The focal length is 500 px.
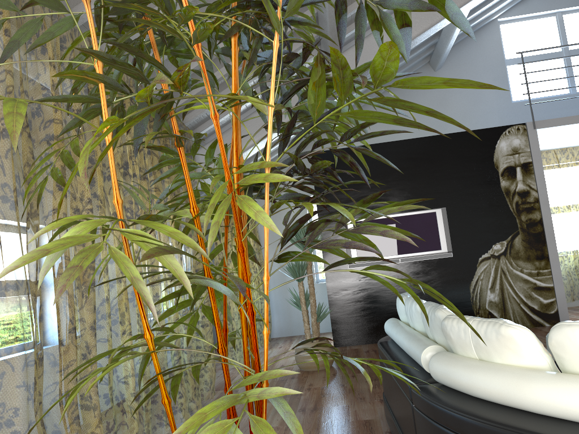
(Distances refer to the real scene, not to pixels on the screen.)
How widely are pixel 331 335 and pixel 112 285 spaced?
3321 millimetres

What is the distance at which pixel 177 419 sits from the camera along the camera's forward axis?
6550mm

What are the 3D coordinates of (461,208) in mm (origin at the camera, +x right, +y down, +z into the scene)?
(2228, -106, 6511)

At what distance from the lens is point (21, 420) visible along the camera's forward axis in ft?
18.6

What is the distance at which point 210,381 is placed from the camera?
11.1 metres

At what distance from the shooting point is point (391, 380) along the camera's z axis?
8.78 feet

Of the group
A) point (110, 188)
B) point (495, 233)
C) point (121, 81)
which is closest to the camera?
point (121, 81)

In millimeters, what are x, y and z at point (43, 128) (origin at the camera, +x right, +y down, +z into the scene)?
(-3347, -1203, 6816)

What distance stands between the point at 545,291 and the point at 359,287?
2.32 m

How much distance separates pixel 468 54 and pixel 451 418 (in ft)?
25.9

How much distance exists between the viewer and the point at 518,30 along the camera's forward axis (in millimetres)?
8465

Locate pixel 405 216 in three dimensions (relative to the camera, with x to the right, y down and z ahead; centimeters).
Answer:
(151, 0, 653)

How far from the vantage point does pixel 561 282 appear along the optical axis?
6.28 meters

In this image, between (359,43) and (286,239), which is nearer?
(359,43)

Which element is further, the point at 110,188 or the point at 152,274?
the point at 110,188

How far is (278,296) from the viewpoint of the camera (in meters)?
8.31

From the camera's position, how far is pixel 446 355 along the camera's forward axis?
6.27 ft

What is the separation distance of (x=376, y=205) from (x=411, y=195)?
477mm

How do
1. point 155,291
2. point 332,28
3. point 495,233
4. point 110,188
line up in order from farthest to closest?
point 155,291, point 110,188, point 495,233, point 332,28

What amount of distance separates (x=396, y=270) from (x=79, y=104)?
406 inches

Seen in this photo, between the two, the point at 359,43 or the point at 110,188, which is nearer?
the point at 359,43

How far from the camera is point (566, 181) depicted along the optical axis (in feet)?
37.9

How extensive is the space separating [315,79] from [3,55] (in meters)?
0.88
